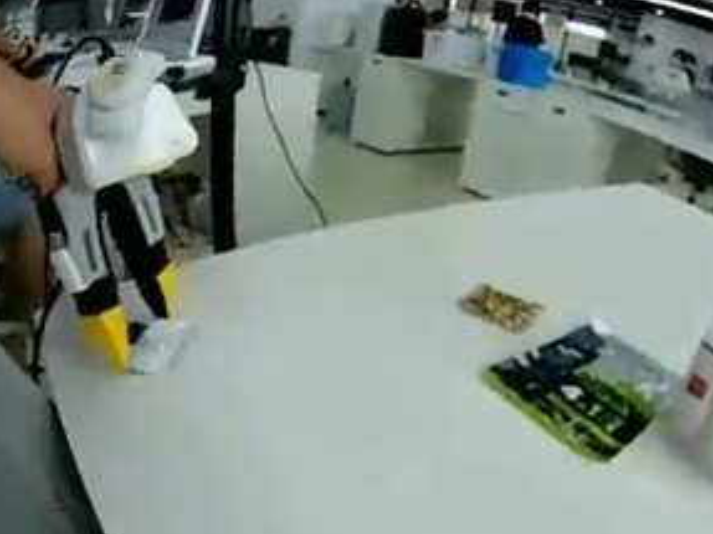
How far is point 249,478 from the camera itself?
277 millimetres

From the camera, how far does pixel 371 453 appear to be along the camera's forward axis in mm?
299

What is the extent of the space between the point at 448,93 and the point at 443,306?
3.628 meters

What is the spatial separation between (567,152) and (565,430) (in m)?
2.613

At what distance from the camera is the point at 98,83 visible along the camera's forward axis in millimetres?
250

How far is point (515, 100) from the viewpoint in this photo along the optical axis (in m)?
2.806

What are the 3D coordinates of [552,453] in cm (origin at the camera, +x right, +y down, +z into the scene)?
(12.4, 11.9, 30.5)

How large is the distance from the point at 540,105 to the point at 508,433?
2.720m

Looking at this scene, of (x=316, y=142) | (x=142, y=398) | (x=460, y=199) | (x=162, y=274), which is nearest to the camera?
(x=142, y=398)

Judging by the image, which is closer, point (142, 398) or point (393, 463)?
point (393, 463)

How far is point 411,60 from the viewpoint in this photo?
3456 mm

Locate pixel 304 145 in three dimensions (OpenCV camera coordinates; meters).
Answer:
(-0.227, -0.507, 2.148)

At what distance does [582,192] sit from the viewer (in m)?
0.879

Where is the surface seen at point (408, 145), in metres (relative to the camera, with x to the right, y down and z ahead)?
(0.362, -0.919, 3.880)

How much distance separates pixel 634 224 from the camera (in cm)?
75.6

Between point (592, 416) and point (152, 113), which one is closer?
point (152, 113)

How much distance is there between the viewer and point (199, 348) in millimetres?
384

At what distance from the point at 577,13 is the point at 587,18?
125 millimetres

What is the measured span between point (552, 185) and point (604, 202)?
79.84 inches

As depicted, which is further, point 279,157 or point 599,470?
point 279,157

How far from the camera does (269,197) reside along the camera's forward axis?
2166 millimetres

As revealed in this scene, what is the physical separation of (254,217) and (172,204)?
0.370m

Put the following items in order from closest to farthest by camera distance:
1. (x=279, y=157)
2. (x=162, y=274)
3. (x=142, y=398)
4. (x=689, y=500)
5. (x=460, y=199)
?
(x=689, y=500), (x=142, y=398), (x=162, y=274), (x=279, y=157), (x=460, y=199)
